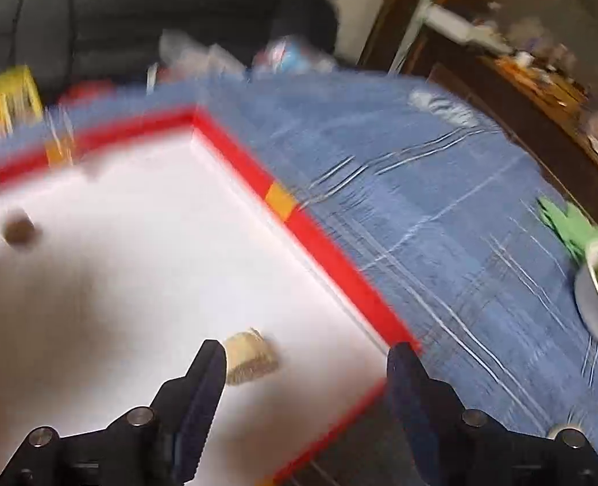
In the comparison between the spot at pixel (504, 19) and the spot at pixel (520, 373), the closer to the camera is the spot at pixel (520, 373).
The distance from the camera to the spot at pixel (473, 57) is 81 cm.
In this image, the depth of the spot at pixel (402, 447) is roughly 17 cm.
In camera coordinates, the spot at pixel (49, 199) has a depth of 21 cm.
Measured in 3D, the distance from the spot at pixel (520, 373) to the spot at pixel (192, 94) is 41 cm.
The actual distance between the spot at pixel (504, 19) and the spot at pixel (554, 41) is close to 22 cm.
The spot at pixel (554, 41) has a depth from the camera of 71 cm.
